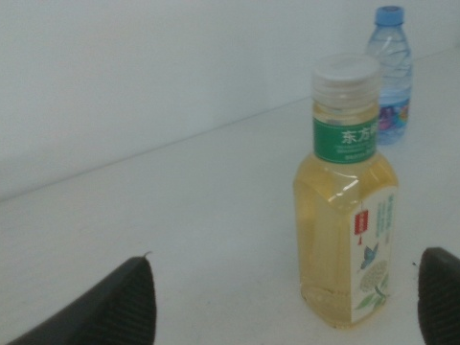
Q1. Estimate the distance between the camera and the bottle at [346, 183]. [millimeters]
A1. 260 mm.

Q2. Relative to where the hand is now, is the bottle at [346, 183] left or right?
A2. Right.

